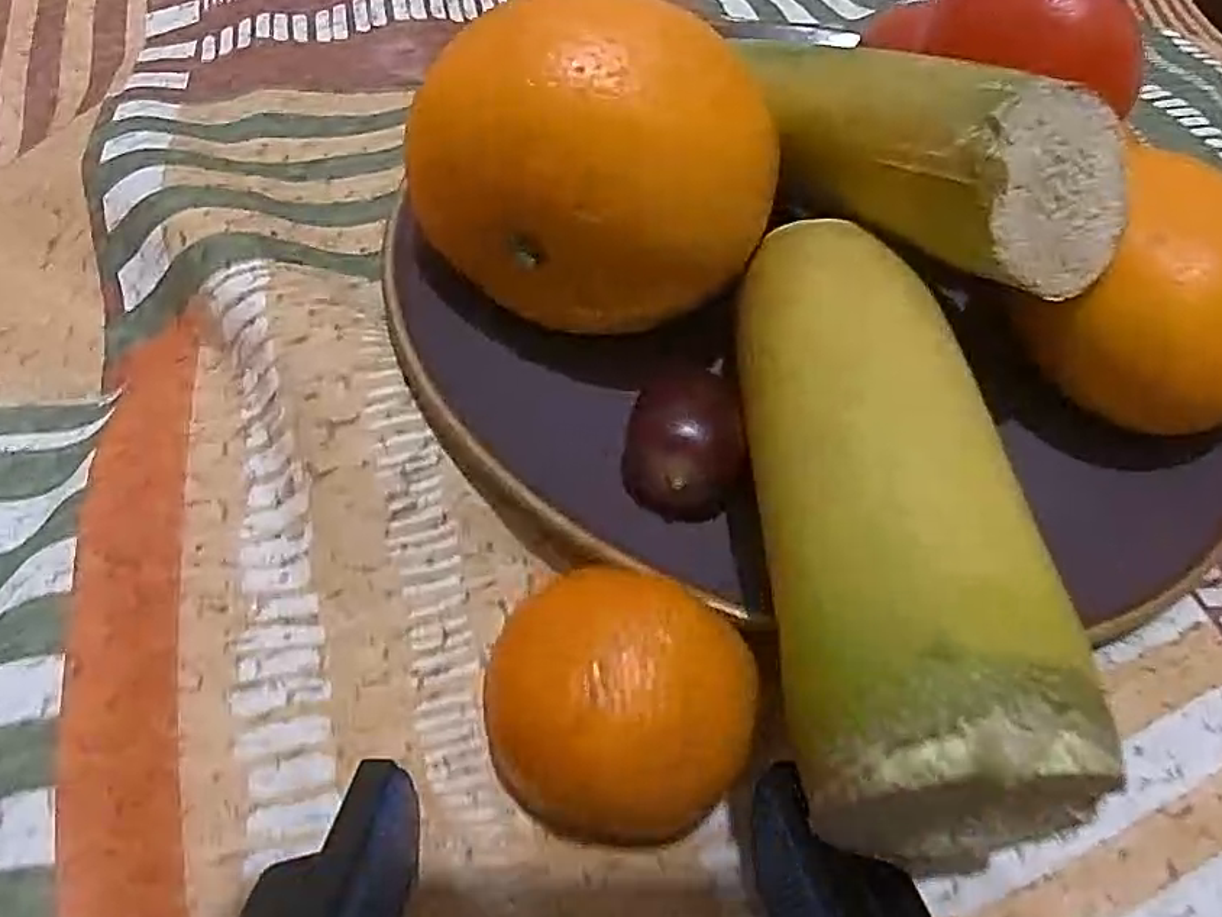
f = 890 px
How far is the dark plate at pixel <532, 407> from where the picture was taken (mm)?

approx. 150mm

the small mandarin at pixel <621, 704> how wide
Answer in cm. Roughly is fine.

approx. 4cm

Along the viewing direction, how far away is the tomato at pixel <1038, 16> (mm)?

approx. 127mm

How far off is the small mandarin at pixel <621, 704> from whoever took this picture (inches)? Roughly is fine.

approx. 4in

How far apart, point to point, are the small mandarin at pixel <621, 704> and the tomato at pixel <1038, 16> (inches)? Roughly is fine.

approx. 6in

